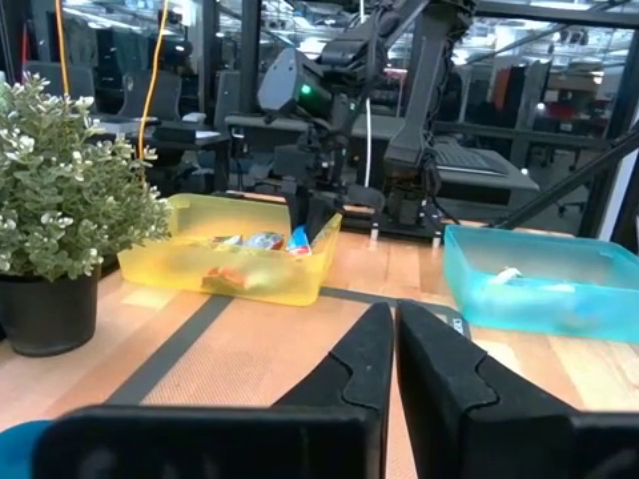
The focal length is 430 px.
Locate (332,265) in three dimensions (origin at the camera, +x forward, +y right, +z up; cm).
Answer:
(61.3, 1.9, -3.7)

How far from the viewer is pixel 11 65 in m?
2.644

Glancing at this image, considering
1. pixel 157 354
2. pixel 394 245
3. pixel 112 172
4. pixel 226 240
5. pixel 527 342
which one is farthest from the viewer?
pixel 394 245

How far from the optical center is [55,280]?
32.9 centimetres

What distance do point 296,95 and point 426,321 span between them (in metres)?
0.445

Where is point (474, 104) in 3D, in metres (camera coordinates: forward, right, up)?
(2.984, 1.096, 0.953)

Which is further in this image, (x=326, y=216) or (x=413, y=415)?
(x=326, y=216)

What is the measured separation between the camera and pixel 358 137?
1017 millimetres

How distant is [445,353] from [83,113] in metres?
0.366

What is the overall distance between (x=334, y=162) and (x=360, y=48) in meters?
0.149

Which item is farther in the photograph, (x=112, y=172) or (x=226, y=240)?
(x=226, y=240)

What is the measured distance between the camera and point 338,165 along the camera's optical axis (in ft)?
1.820

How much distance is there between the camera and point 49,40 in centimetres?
285.7

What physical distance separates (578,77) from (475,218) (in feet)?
8.623

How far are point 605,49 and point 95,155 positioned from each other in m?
3.565

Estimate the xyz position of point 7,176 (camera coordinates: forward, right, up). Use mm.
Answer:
(293, -206, 42)

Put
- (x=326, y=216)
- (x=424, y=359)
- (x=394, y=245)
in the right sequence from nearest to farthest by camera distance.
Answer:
(x=424, y=359) → (x=326, y=216) → (x=394, y=245)

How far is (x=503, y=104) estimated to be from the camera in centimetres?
297.1

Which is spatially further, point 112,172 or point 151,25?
point 151,25

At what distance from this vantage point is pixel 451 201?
1037 millimetres

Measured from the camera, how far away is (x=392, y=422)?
1.060ft

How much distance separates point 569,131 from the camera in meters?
2.997

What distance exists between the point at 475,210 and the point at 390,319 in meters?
1.012
